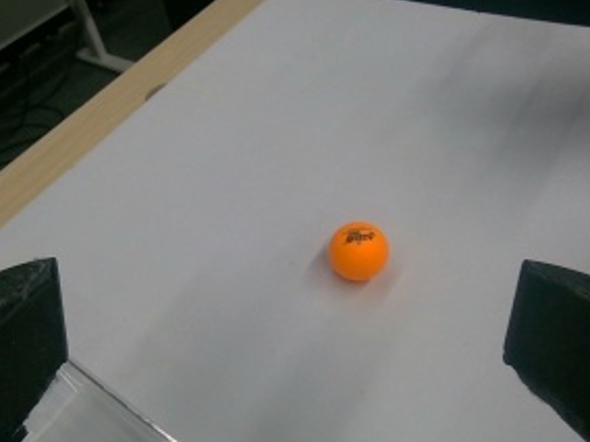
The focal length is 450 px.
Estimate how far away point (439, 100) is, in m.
0.424
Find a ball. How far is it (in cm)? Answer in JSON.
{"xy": [358, 252], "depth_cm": 29.3}
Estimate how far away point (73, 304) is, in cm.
34.5
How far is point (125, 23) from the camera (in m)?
2.074
